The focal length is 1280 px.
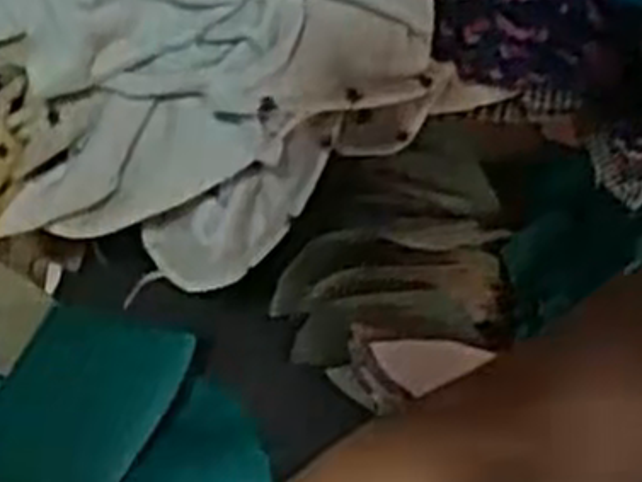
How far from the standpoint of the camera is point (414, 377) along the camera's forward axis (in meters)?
0.71

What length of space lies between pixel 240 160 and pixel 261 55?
5.5 cm

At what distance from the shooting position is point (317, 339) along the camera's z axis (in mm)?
727

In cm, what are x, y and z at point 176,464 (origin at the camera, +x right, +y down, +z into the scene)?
(-7.4, 11.4, 66.2)

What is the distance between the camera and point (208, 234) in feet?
1.74

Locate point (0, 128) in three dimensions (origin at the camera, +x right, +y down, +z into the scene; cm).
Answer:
(-13.0, -4.5, 50.9)

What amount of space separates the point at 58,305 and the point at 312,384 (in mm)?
147

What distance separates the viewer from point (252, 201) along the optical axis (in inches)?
20.75

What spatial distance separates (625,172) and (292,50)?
0.17 metres

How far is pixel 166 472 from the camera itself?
0.65 m

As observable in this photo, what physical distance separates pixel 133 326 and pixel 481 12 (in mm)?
280

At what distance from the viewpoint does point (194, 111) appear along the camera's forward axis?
1.570 feet

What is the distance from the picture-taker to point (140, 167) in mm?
499

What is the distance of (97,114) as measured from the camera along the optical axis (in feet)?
1.61

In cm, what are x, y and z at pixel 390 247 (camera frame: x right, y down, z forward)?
(3.7, 0.3, 72.7)

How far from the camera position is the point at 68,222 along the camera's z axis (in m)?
0.52

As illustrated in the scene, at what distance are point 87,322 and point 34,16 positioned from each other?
0.27 m
